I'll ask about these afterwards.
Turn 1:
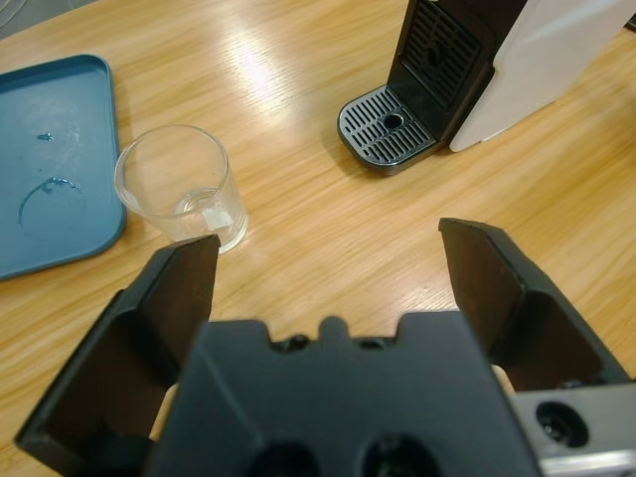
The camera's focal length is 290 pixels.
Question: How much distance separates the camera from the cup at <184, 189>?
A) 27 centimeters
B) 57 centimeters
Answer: A) 27 centimeters

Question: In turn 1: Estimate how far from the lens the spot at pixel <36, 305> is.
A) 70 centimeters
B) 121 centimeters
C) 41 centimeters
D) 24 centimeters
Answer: D) 24 centimeters

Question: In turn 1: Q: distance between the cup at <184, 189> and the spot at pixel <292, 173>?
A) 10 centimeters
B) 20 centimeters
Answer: A) 10 centimeters

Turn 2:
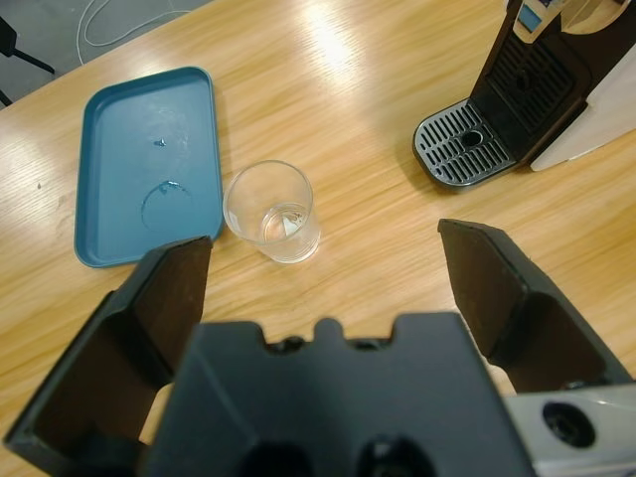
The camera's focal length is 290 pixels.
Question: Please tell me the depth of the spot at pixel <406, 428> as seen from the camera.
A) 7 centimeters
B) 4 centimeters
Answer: B) 4 centimeters

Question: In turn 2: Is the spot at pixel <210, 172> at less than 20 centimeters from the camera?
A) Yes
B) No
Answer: B) No

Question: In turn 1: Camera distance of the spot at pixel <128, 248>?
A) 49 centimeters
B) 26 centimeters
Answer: B) 26 centimeters

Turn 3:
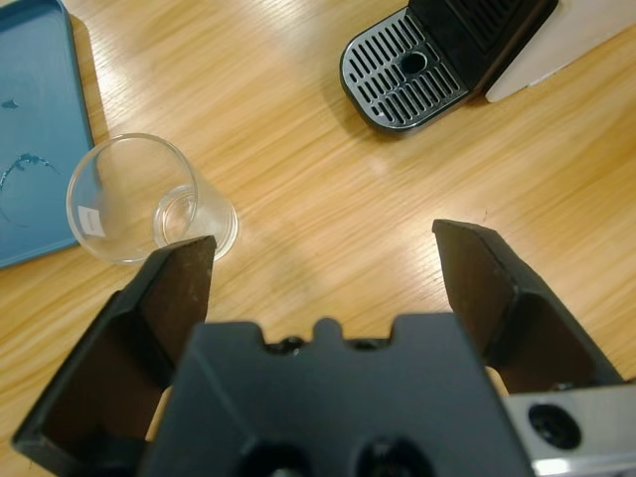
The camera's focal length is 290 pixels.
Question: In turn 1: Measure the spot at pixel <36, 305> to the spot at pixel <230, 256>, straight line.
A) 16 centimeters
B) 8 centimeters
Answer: A) 16 centimeters

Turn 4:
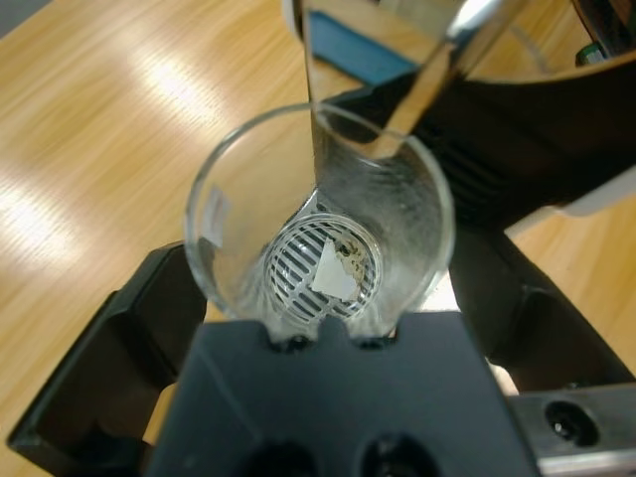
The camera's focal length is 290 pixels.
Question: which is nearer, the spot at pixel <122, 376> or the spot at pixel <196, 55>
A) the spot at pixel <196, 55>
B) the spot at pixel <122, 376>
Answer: B) the spot at pixel <122, 376>

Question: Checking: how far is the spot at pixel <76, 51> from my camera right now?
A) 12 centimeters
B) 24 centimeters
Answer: B) 24 centimeters

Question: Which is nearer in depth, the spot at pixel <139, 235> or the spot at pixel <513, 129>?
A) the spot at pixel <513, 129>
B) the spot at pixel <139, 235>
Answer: A) the spot at pixel <513, 129>

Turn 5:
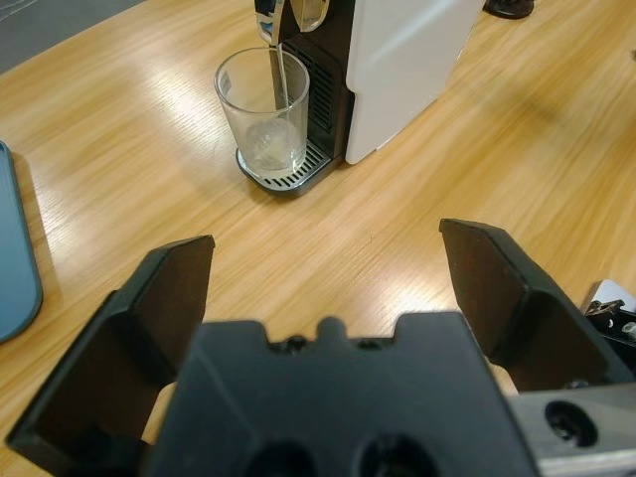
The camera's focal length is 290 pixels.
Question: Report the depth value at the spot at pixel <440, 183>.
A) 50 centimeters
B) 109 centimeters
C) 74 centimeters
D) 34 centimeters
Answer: D) 34 centimeters

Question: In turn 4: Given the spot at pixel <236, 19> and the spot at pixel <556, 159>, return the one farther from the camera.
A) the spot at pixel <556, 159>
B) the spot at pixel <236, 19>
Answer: B) the spot at pixel <236, 19>

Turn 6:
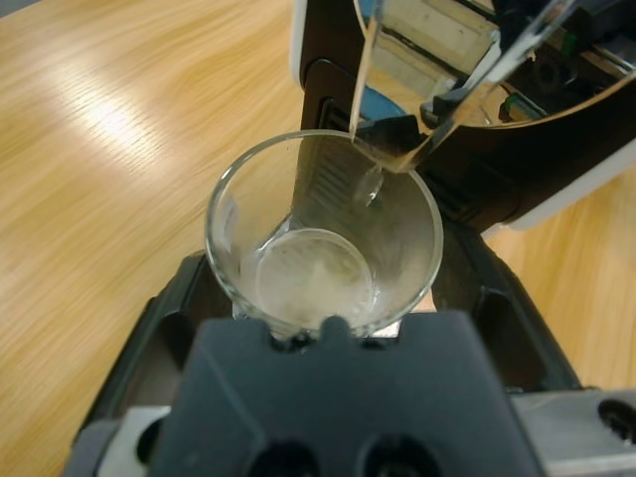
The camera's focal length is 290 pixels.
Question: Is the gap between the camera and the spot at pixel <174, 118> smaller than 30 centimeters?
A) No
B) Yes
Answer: B) Yes

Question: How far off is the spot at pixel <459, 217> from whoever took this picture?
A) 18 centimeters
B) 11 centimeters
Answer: B) 11 centimeters

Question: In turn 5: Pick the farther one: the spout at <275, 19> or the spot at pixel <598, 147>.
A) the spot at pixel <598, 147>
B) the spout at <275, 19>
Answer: A) the spot at pixel <598, 147>

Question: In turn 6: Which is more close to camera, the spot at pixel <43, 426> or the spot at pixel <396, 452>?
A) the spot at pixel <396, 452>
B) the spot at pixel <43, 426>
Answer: A) the spot at pixel <396, 452>

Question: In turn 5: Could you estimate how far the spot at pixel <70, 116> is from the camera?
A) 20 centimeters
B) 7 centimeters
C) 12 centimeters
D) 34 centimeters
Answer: D) 34 centimeters

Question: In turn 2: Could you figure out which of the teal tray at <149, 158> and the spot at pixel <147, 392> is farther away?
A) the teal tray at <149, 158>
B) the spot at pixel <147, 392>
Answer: A) the teal tray at <149, 158>

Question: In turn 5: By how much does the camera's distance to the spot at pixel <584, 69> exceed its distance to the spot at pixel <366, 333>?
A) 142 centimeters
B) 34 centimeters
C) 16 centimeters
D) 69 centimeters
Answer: C) 16 centimeters

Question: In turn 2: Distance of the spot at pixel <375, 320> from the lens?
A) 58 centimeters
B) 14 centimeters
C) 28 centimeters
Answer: C) 28 centimeters

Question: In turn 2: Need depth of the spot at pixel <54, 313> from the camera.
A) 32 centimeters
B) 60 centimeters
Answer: A) 32 centimeters

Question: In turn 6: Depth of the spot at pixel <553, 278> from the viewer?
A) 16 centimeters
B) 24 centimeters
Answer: B) 24 centimeters

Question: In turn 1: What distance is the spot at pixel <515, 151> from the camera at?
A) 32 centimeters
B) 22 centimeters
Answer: A) 32 centimeters

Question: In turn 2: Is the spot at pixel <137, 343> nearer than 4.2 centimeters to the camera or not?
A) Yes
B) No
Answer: B) No

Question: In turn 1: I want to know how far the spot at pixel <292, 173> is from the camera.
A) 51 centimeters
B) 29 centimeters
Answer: B) 29 centimeters

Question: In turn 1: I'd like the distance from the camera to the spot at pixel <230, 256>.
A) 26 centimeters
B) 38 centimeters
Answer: A) 26 centimeters

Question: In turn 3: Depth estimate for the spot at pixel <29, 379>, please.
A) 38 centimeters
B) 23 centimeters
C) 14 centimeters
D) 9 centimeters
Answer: B) 23 centimeters

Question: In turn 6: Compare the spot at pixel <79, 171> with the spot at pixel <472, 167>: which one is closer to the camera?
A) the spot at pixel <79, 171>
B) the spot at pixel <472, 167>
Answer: B) the spot at pixel <472, 167>

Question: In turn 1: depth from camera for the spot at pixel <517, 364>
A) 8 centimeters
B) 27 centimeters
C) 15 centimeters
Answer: A) 8 centimeters

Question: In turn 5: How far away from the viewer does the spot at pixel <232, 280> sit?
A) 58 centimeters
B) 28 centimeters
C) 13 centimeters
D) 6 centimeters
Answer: B) 28 centimeters

